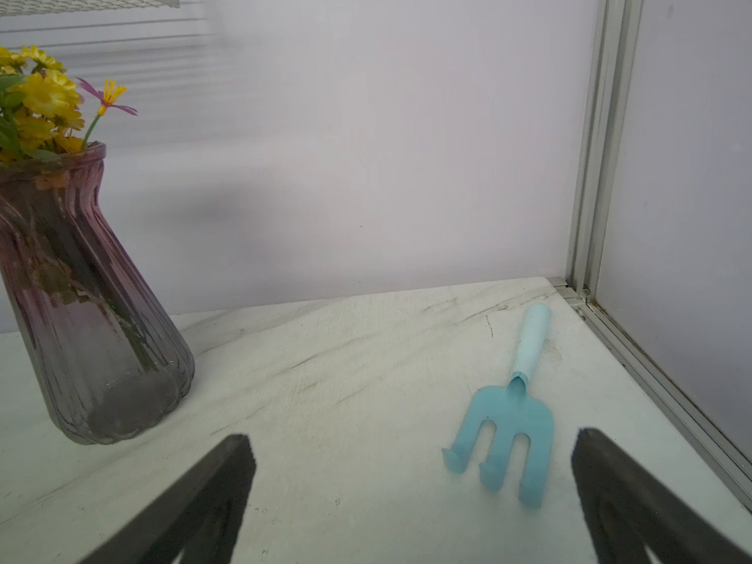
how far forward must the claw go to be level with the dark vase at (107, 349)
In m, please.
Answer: I'd say 0.156 m.
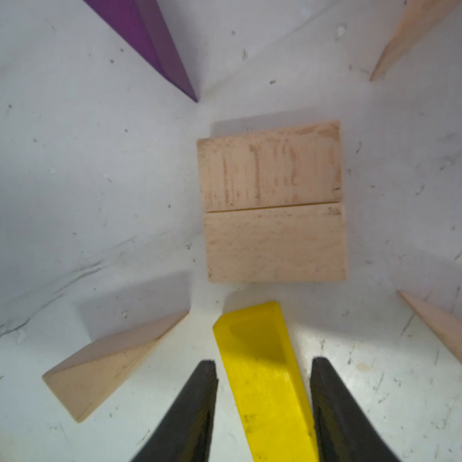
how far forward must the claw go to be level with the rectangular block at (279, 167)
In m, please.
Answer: I'd say 0.042 m.
